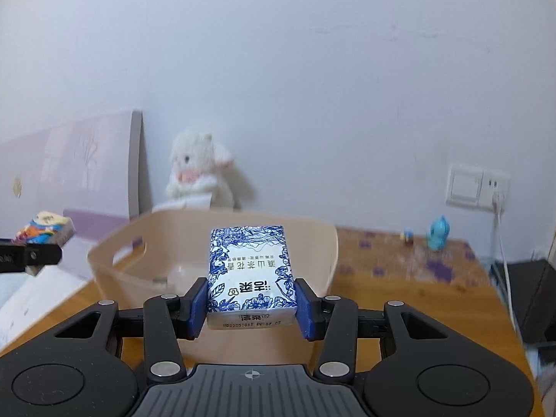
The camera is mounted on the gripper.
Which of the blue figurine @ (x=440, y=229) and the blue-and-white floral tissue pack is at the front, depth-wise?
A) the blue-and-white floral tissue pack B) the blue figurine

A

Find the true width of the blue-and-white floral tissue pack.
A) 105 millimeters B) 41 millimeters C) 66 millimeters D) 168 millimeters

B

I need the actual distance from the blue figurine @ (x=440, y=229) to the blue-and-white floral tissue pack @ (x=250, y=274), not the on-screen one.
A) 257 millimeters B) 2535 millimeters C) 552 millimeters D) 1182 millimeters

C

